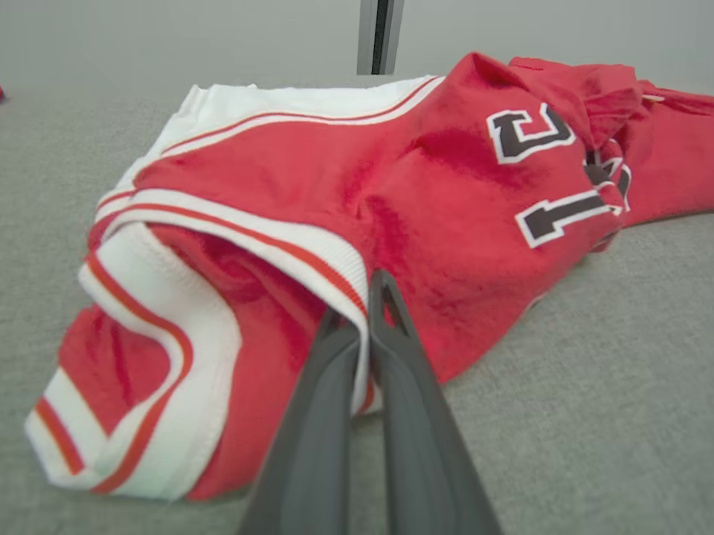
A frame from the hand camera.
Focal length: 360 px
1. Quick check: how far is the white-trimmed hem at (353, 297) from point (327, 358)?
About 2.1 cm.
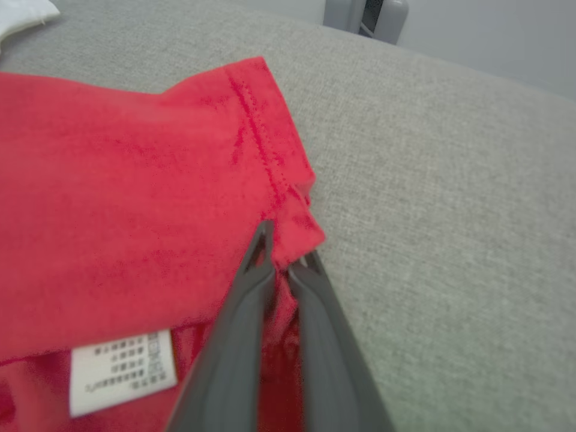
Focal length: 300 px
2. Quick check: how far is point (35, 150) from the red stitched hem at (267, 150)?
About 9.4 cm.
